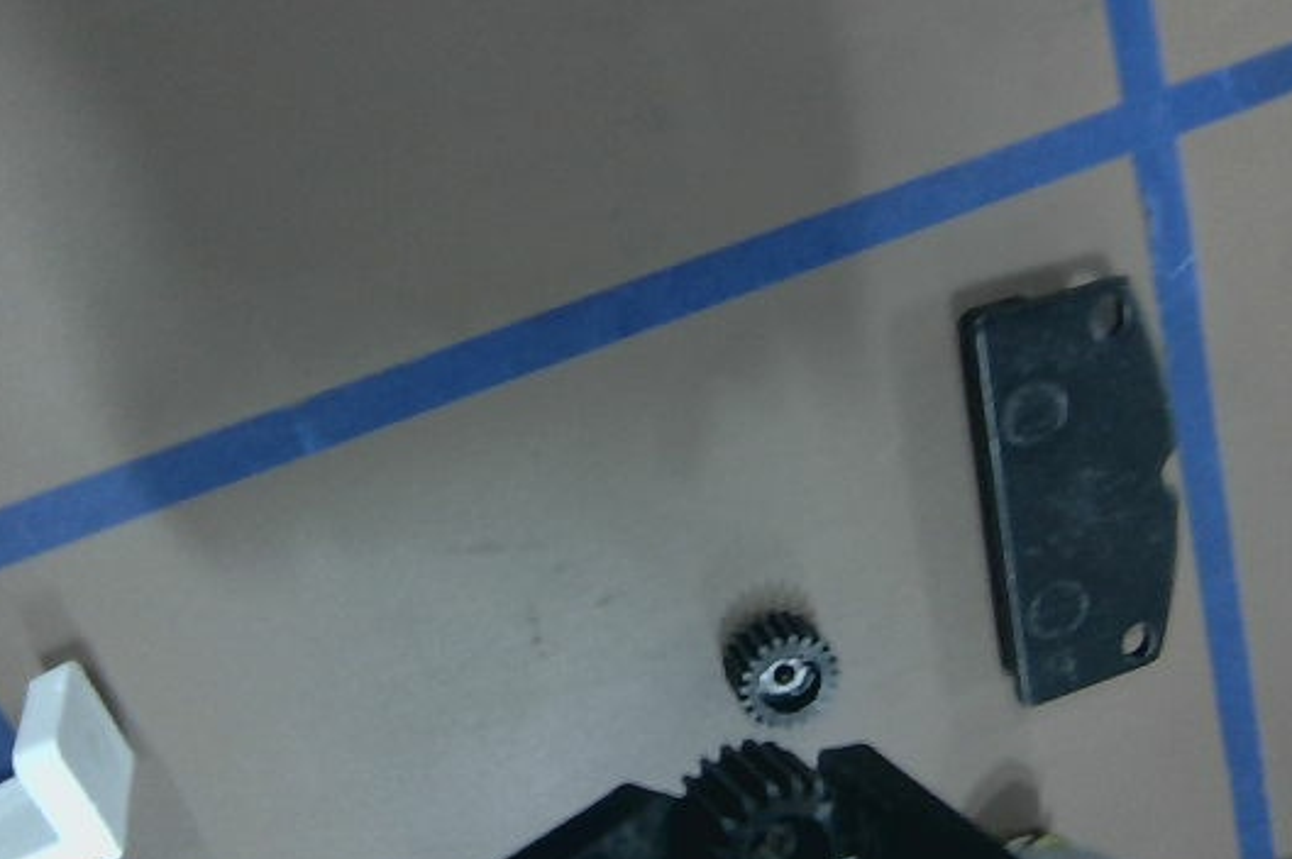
* **gripper opening for the small black bearing gear near 780,664:** 20 mm
* **the small black bearing gear near 780,664 depth from viewpoint:** 226 mm
